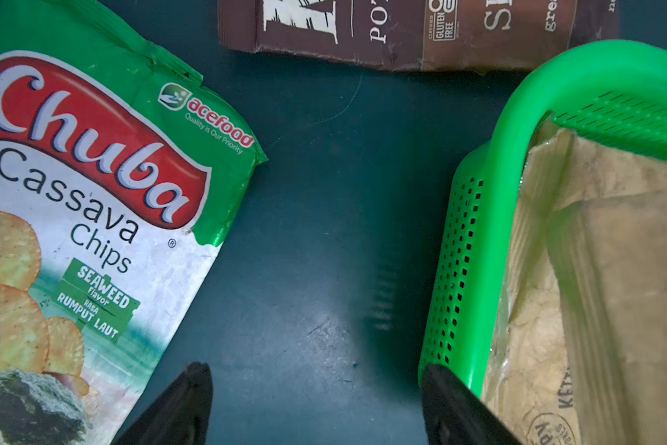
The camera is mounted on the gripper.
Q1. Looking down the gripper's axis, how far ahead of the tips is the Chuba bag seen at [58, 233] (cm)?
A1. 9.6 cm.

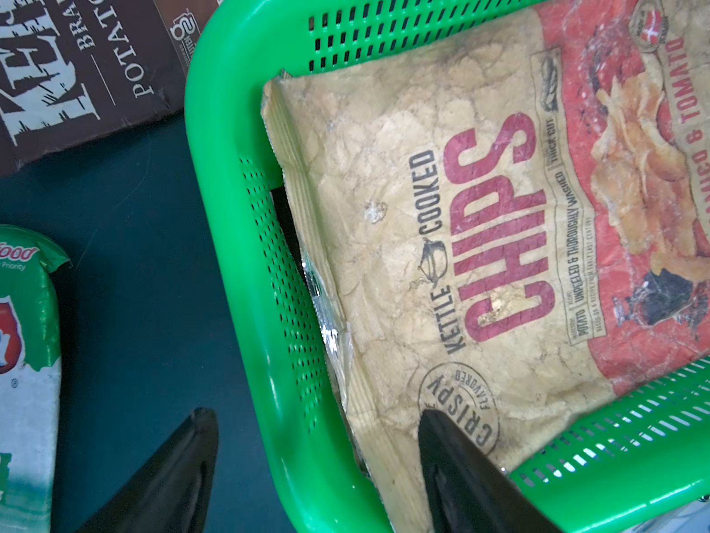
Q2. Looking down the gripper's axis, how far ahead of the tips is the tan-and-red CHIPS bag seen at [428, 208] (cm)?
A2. 8.2 cm.

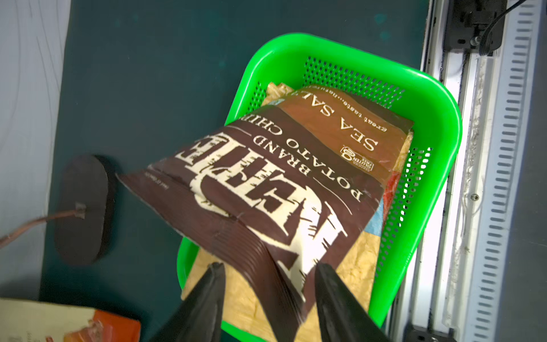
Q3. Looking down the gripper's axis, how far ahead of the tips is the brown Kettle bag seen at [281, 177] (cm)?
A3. 7.1 cm.

